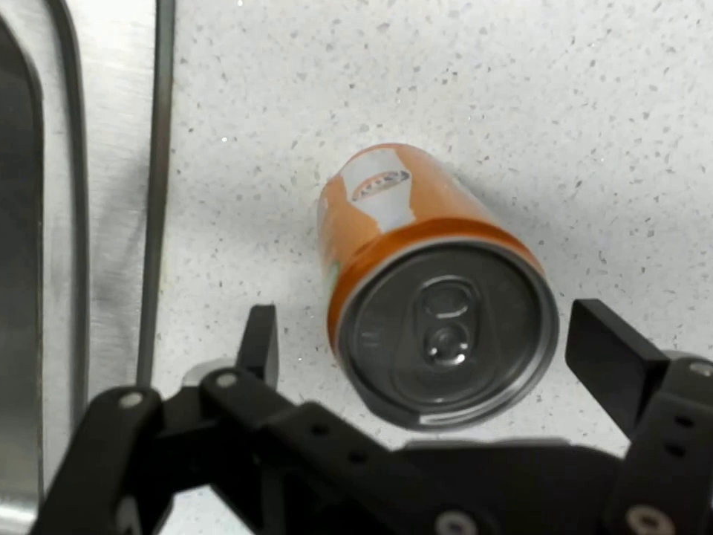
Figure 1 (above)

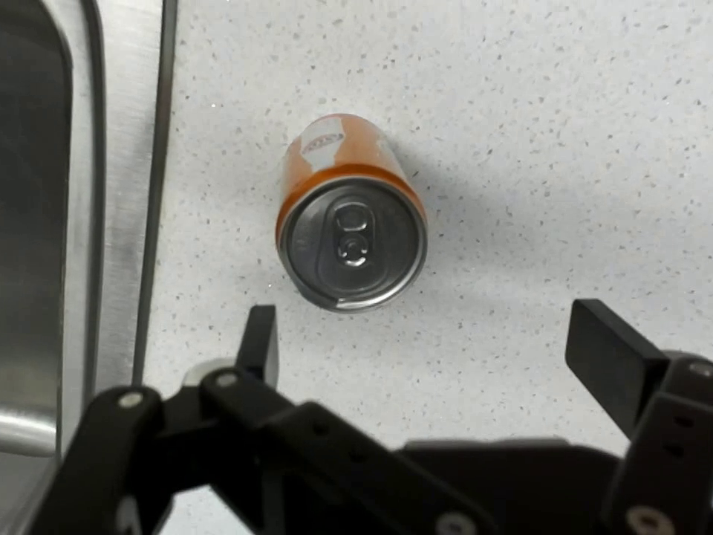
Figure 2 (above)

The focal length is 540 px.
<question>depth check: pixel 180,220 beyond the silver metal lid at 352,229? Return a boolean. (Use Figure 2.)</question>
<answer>true</answer>
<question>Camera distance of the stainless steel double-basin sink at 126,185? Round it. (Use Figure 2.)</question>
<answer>28 cm</answer>
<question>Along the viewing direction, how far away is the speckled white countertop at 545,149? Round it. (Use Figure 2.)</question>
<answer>29 cm</answer>
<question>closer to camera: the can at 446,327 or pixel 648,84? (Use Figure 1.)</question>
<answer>the can at 446,327</answer>
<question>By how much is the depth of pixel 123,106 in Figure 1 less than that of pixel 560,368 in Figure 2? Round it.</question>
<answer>15 cm</answer>
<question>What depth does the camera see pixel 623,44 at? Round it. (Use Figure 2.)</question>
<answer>27 cm</answer>
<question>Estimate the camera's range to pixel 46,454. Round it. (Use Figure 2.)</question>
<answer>48 cm</answer>
